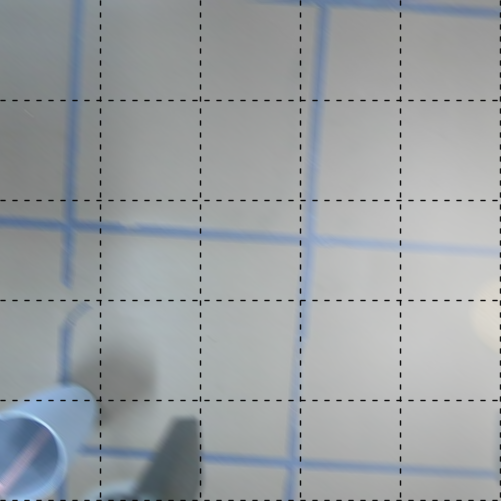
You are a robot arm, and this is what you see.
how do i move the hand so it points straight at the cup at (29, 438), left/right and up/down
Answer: 289 mm left, then 162 mm down
